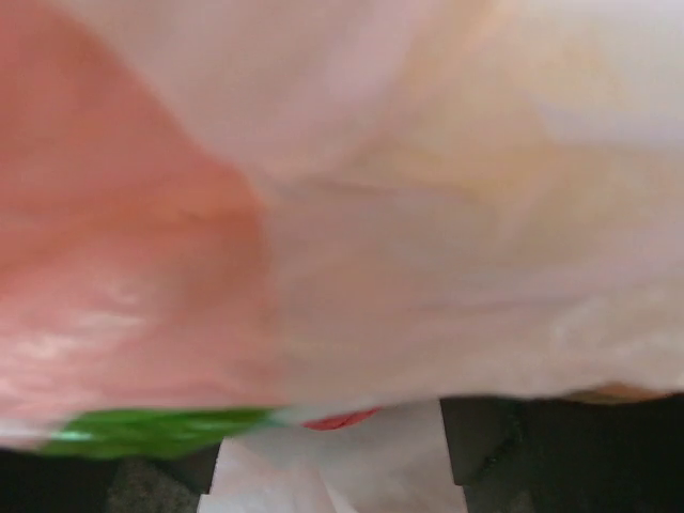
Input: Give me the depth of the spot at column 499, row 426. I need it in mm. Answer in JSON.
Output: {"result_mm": 65}
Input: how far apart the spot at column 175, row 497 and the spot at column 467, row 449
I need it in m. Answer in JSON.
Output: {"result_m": 0.058}
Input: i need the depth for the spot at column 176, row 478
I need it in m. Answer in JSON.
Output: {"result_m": 0.081}
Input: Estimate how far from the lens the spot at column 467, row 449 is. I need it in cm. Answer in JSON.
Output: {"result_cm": 8.0}
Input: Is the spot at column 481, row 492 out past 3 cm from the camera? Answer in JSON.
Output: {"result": true}
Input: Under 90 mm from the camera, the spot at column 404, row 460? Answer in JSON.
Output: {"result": false}
